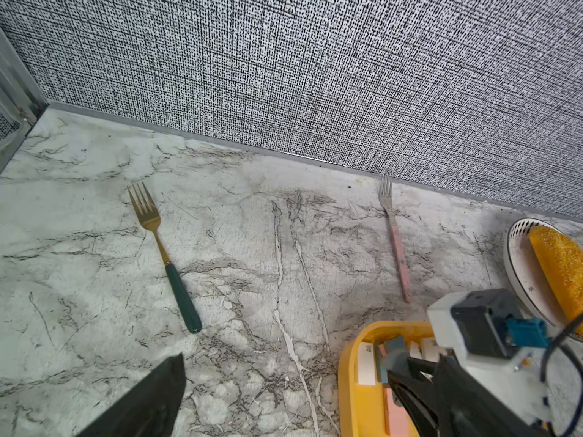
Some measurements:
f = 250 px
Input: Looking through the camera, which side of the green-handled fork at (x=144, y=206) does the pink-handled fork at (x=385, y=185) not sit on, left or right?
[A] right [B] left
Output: B
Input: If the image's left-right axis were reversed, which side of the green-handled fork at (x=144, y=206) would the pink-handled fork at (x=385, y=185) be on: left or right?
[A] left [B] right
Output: A
